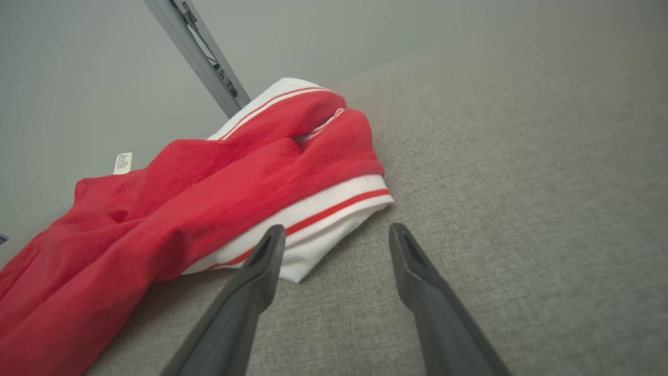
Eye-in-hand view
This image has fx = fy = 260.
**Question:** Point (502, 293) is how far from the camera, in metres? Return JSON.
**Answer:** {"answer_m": 0.095}

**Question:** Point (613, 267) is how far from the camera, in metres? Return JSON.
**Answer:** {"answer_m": 0.087}

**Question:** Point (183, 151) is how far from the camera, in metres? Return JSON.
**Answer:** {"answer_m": 0.181}

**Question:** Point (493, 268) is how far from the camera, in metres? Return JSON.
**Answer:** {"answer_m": 0.102}

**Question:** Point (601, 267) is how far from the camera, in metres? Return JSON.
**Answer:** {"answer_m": 0.088}

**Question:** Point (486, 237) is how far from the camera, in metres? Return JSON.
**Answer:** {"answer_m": 0.110}

